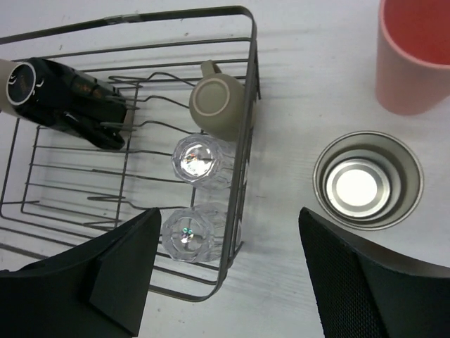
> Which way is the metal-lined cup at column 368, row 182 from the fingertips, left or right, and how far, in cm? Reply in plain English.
The lateral shift required before the jaws line up with the metal-lined cup at column 368, row 182 is 14.0 cm right.
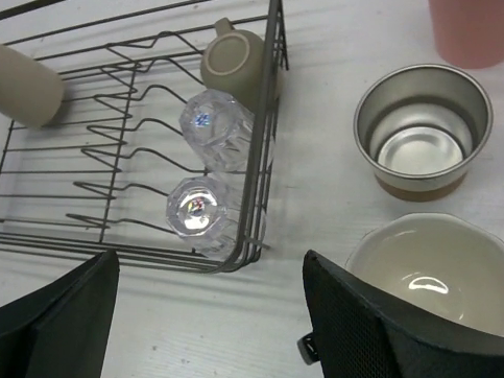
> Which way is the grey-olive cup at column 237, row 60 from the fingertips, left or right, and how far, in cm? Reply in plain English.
The lateral shift required before the jaws line up with the grey-olive cup at column 237, row 60 is 2.1 cm right.
